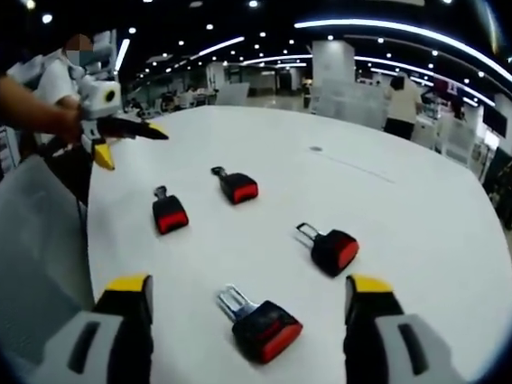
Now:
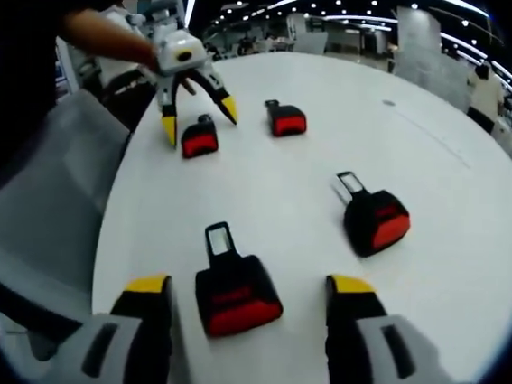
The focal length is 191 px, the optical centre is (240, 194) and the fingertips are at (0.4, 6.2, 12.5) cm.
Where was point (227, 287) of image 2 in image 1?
[261, 327]
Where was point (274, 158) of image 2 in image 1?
[238, 223]
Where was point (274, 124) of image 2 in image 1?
[231, 194]
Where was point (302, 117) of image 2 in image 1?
[255, 184]
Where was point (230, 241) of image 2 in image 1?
[242, 297]
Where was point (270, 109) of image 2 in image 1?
[222, 179]
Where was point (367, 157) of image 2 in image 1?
[311, 205]
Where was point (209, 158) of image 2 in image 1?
[183, 233]
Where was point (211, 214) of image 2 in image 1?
[209, 281]
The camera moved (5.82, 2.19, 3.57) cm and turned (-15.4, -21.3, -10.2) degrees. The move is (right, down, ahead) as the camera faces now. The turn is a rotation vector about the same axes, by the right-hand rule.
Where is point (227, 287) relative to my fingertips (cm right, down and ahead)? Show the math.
Same point in image 1: (261, 327)
Lens distortion: large, but it has little effect on this depth
Without the rotation = (261, 327) rotated by (15.4, 21.3, 10.2) degrees = (311, 277)
Disparity in x = 311 - 227 = 84 px
Pixels from centre = 311 - 240 = 71 px
Depth = (focal length * move right - pixels from centre * move ahead) / disparity = (191 * 5.82 - 71 * 3.57) / 84 = (1111.62 - 253.47) / 84 = 858.15 / 84 = 10.2 cm
Right of the camera ~ -0.8 cm
Down from the camera ~ 5.5 cm
From the fingertips = (right, down, depth) - fingertips = (-0.8, 5.5, 10.2) - (0.4, 6.2, 12.5) = (-1.2, -0.7, -2.3) cm
Would the fingertips close on that exact spot? yes
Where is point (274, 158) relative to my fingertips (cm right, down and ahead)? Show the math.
Same point in image 1: (238, 223)
Lens distortion: small
Without the rotation = (238, 223) rotated by (15.4, 21.3, 10.2) degrees = (311, 177)
Disparity in x = 311 - 274 = 37 px
Pixels from centre = 311 - 240 = 71 px
Depth = (focal length * move right - pixels from centre * move ahead) / disparity = (191 * 5.82 - 71 * 3.57) / 37 = (1111.62 - 253.47) / 37 = 858.15 / 37 = 23.2 cm
Right of the camera ~ 4.3 cm
Down from the camera ~ -4.4 cm
From the fingertips = (right, down, depth) - fingertips = (4.3, -4.4, 23.2) - (0.4, 6.2, 12.5) = (3.9, -10.6, 10.7) cm
Would the fingertips close on that exact spot? no
